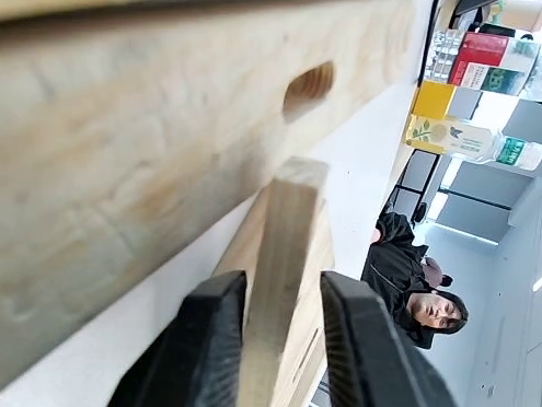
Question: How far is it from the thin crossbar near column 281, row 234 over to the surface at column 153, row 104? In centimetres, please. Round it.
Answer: Looks like 4cm.

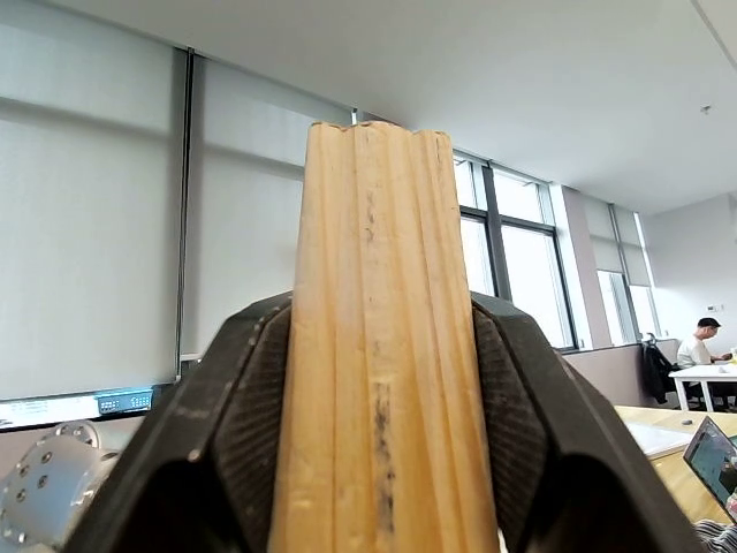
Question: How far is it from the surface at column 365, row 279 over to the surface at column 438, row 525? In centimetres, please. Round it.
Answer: Looks like 5cm.

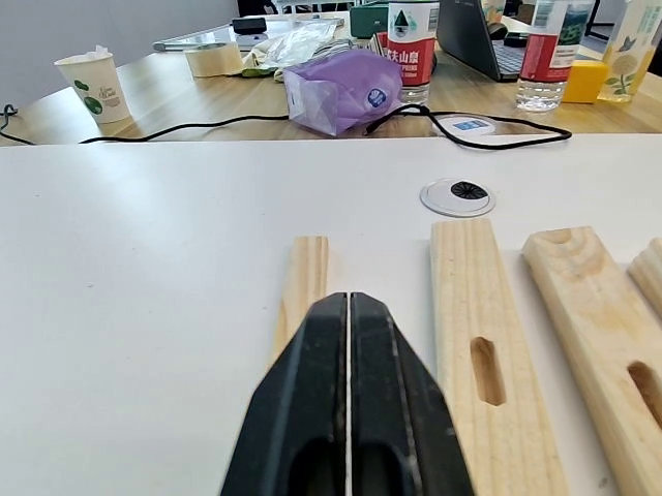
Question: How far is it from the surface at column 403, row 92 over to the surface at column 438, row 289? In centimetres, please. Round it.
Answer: Looks like 39cm.

